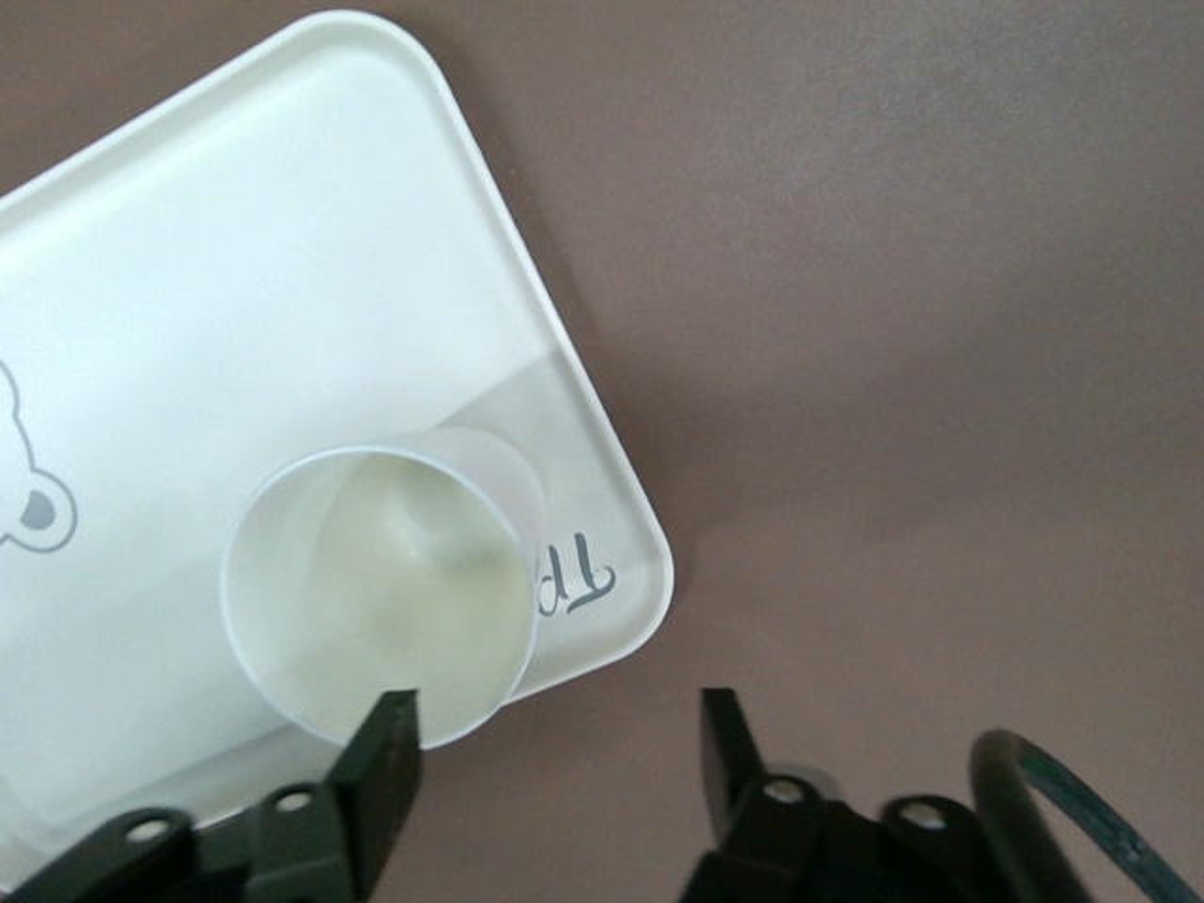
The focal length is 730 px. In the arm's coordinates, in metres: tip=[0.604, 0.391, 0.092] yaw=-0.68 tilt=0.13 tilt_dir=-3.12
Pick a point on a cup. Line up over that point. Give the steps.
Cup: at (379, 563)
Going straight down, the gripper lands at: (597, 576)
Error right in the picture ~ -0.069 m
Error up in the picture ~ 0.009 m
Picture right, in the arm's axes = (cos(yaw), sin(yaw)) = (cos(-0.68), sin(-0.68)) = (0.778, -0.629)
Picture up, in the arm's axes = (-sin(yaw), cos(yaw)) = (0.629, 0.778)
Move = error right * picture right + error up * picture up = -0.069 * (0.778, -0.629) + 0.009 * (0.629, 0.778) = (-0.048, 0.050) m
New position = tip + move = (0.604, 0.391) + (-0.048, 0.050) = (0.556, 0.441) m
Length of the move = sqrt((-0.048)**2 + 0.050**2) = 0.069 m
Lined up to begin with (within 0.02 m)? 0.069 >= 0.02, so no
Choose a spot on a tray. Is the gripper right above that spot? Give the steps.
Tray: at (277, 271)
Going straight down, the gripper lands at: (597, 576)
Error right in the picture ~ -0.103 m
Error up in the picture ~ 0.103 m
Picture right, in the arm's axes = (cos(yaw), sin(yaw)) = (cos(-0.68), sin(-0.68)) = (0.778, -0.629)
Picture up, in the arm's axes = (-sin(yaw), cos(yaw)) = (0.629, 0.778)
Move = error right * picture right + error up * picture up = -0.103 * (0.778, -0.629) + 0.103 * (0.629, 0.778) = (-0.015, 0.145) m
New position = tip + move = (0.604, 0.391) + (-0.015, 0.145) = (0.589, 0.536) m
Length of the move = sqrt((-0.015)**2 + 0.145**2) = 0.146 m
Lined up (within 0.02 m)? 0.146 >= 0.02, so no
